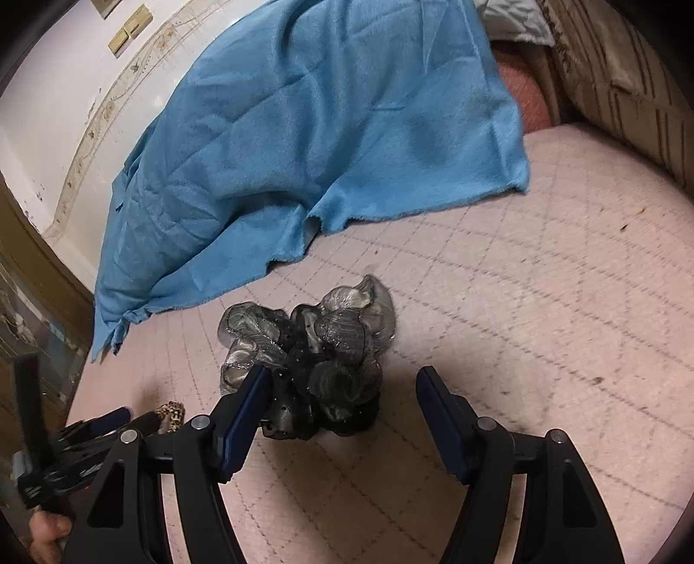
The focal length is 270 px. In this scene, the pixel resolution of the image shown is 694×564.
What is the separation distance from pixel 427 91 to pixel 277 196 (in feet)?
0.693

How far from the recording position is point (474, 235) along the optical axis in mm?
171

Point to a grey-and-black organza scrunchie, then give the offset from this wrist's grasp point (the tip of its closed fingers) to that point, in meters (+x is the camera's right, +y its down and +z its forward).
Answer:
[312, 347], offset (-0.015, -0.014, -0.007)

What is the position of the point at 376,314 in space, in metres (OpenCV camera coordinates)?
(0.017, 0.007, 0.132)

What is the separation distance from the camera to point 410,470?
0.102 metres

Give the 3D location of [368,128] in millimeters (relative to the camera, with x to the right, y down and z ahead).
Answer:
(29, -193, 255)

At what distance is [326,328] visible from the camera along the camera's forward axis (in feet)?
0.383

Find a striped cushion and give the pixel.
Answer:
(629, 74)

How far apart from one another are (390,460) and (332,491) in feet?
0.117

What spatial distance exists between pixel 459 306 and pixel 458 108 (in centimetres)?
19.6

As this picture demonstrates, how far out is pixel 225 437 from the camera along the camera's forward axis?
67mm

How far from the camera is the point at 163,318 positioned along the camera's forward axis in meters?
0.376

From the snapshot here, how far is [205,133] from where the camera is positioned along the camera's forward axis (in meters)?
0.237

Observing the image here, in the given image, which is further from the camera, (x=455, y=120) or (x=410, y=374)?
(x=455, y=120)

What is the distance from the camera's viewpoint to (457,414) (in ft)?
0.248

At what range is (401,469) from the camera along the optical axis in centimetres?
10.5

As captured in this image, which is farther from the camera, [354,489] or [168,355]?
[168,355]

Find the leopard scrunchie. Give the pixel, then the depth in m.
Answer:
(171, 412), 0.198 m

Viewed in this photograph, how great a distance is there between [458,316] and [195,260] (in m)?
0.361

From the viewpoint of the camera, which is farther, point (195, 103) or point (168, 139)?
point (168, 139)
